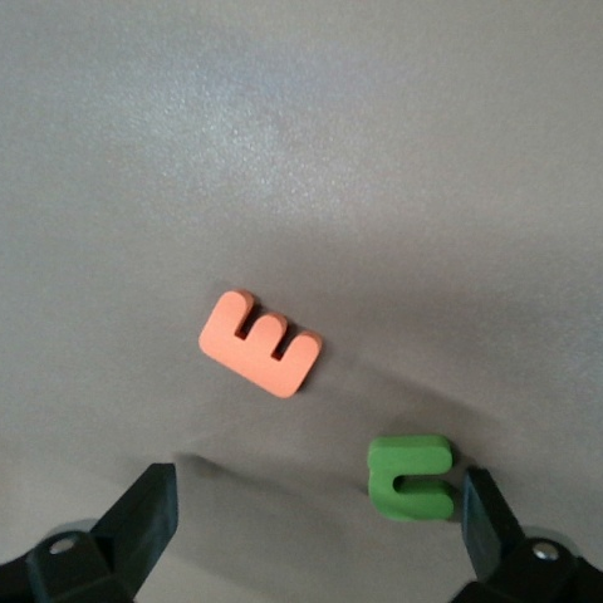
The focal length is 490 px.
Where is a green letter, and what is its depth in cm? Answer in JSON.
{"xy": [410, 451], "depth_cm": 13.9}
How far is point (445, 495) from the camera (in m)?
0.14
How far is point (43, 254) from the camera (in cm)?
14.5
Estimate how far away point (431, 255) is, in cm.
13.6
